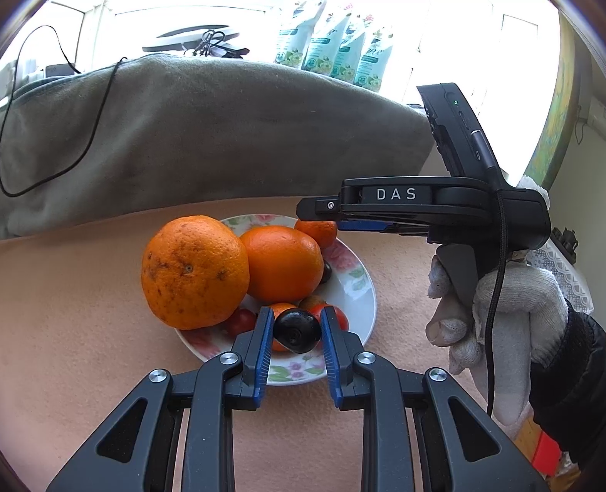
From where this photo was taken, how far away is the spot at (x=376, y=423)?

4.8 cm.

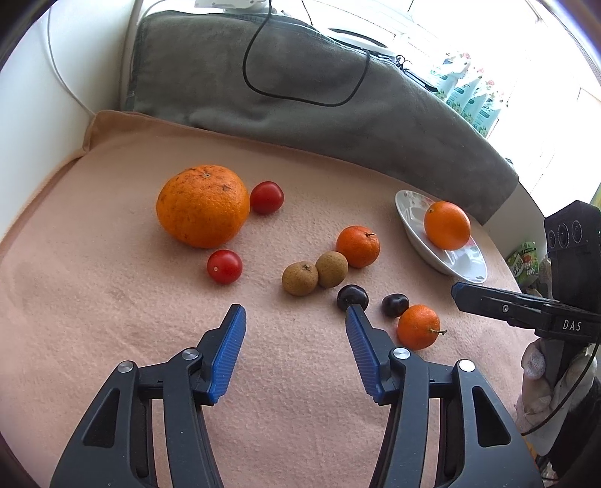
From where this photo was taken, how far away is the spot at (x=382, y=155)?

32.7 cm.

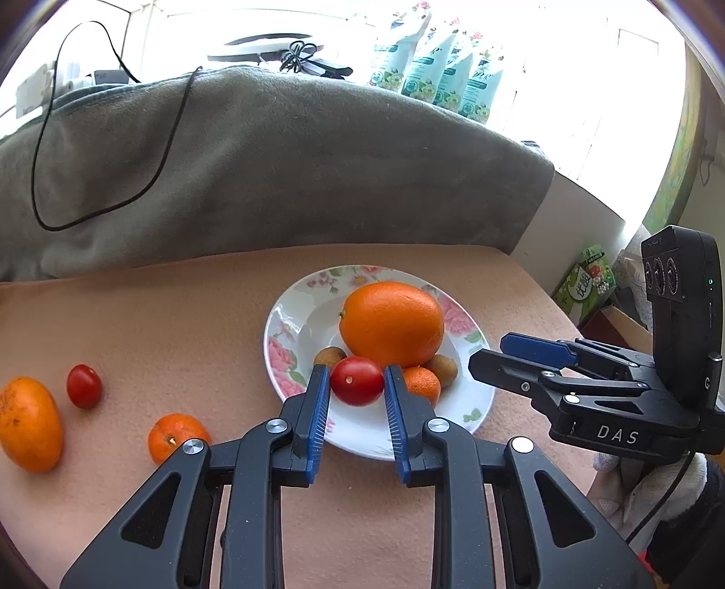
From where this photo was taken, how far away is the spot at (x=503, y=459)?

6.3 cm.

